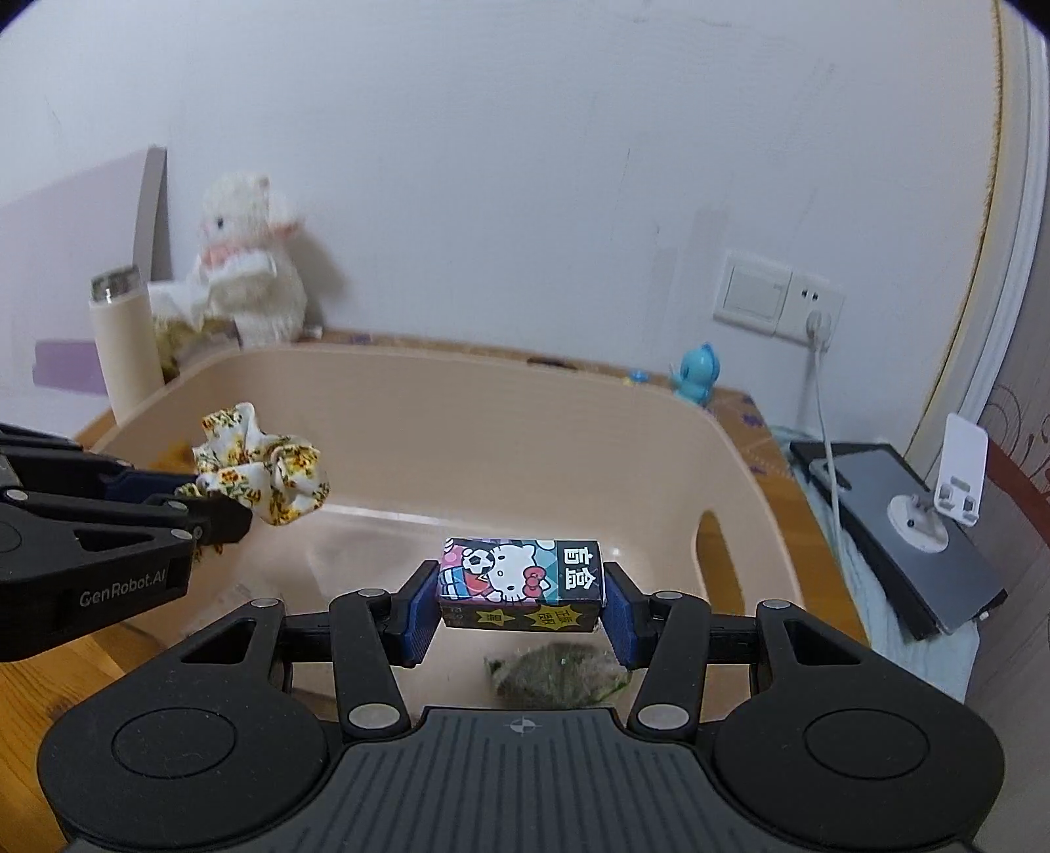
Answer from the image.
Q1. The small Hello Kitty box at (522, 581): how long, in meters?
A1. 0.043 meters

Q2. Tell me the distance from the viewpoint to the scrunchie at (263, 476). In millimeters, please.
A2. 179 millimeters

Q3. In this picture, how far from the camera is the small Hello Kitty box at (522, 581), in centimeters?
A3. 12.7 centimeters

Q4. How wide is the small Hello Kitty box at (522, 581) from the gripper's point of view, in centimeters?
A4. 2.6 centimeters

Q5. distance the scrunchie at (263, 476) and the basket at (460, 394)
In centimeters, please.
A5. 13.0 centimeters

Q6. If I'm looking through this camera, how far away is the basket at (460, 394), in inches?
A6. 11.0 inches

